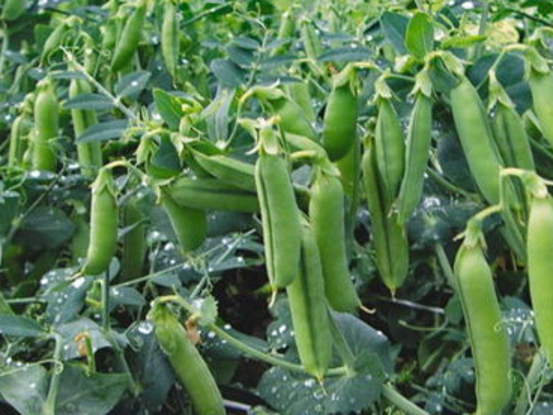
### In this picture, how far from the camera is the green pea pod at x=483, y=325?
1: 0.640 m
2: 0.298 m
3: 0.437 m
1: 0.640 m

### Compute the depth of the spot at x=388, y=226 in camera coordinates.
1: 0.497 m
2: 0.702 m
2: 0.702 m

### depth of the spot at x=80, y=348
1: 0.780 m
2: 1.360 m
1: 0.780 m

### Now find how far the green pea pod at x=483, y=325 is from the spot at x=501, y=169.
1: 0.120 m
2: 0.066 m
2: 0.066 m

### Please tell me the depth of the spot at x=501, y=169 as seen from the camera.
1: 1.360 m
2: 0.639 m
2: 0.639 m

